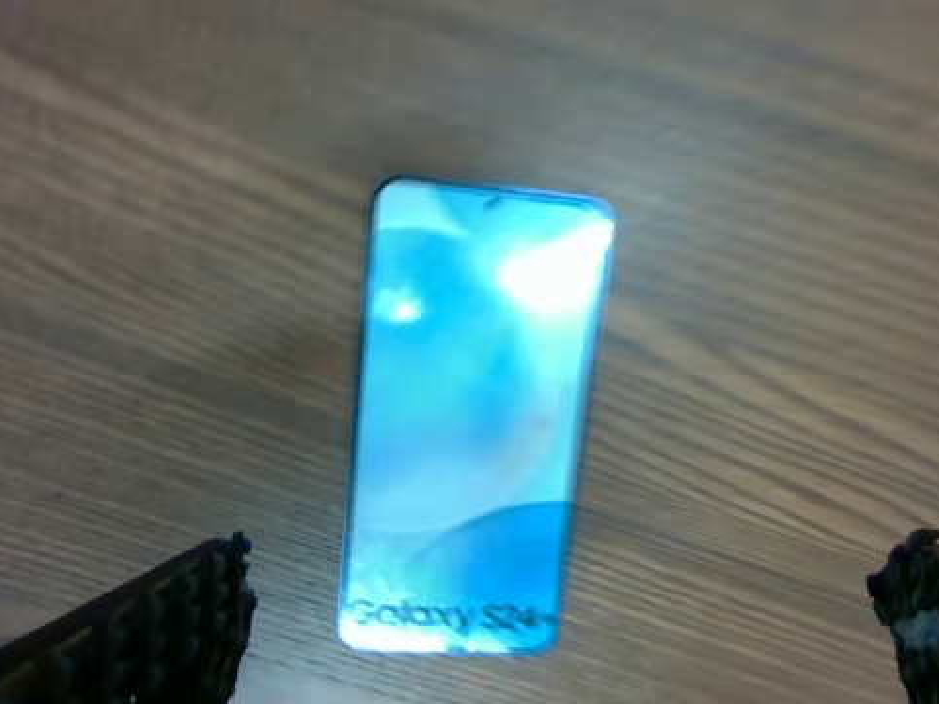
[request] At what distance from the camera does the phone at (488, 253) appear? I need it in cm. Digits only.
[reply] 20.2
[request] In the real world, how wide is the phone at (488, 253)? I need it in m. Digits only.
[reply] 0.074
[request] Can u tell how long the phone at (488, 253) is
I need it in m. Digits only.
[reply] 0.157
